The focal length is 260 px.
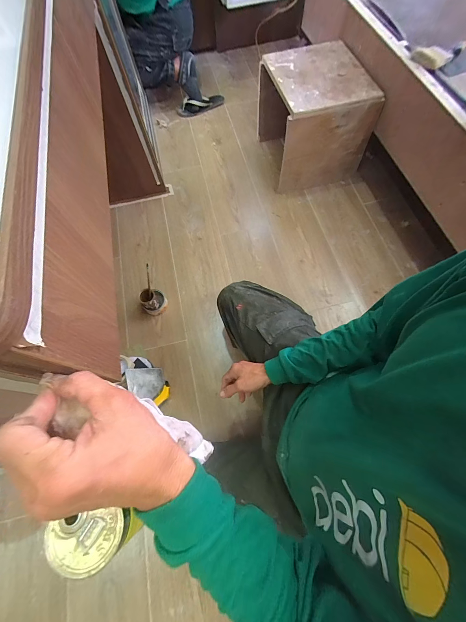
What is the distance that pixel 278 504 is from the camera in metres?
0.505

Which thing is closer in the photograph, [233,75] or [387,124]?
[387,124]

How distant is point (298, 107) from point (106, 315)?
96.4cm

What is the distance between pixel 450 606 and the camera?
0.497 ft

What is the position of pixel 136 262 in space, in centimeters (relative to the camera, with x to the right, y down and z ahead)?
(-38.1, -19.0, 103.0)

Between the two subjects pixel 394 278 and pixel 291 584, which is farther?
pixel 394 278

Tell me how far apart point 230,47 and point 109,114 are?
1.294 metres

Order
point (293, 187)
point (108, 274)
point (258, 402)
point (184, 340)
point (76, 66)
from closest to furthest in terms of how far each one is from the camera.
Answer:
point (108, 274) → point (76, 66) → point (258, 402) → point (184, 340) → point (293, 187)

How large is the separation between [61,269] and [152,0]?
1419 millimetres

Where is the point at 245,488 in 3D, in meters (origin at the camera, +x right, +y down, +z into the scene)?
(0.025, 0.365, 0.536)

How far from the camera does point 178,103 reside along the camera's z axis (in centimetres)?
140.4

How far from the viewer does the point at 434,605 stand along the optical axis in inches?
6.29

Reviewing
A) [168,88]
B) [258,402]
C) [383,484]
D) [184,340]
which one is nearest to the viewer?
[383,484]

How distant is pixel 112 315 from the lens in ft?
0.987

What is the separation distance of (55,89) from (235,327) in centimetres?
53.1

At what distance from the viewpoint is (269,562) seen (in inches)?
9.09

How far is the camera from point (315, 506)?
366mm

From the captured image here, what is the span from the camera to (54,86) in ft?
0.933

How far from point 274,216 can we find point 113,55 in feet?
2.279

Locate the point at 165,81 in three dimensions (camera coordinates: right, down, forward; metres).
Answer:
(-0.329, -1.114, 1.271)

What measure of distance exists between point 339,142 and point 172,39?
86.8 centimetres

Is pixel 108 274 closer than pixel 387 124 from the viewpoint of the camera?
Yes

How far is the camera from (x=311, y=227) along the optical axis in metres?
1.066
